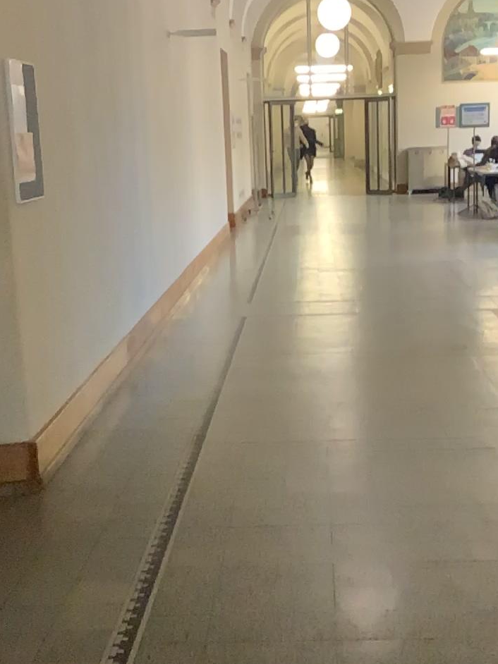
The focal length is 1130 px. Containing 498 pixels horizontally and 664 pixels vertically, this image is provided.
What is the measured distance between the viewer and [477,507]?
4425mm

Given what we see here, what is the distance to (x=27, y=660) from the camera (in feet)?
10.8

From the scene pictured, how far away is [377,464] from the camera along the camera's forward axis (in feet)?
16.3

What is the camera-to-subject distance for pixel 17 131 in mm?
4803

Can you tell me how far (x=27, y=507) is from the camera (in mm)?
4625

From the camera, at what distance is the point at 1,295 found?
480 cm

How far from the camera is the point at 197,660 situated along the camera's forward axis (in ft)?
10.7

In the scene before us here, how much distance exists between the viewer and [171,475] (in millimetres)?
4926
